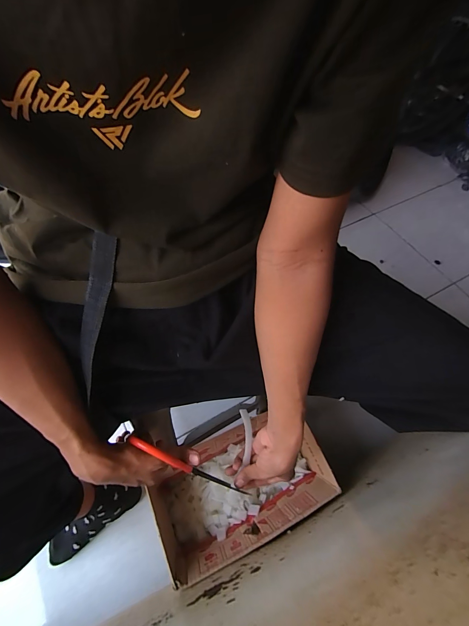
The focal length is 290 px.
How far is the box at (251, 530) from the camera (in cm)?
55.7
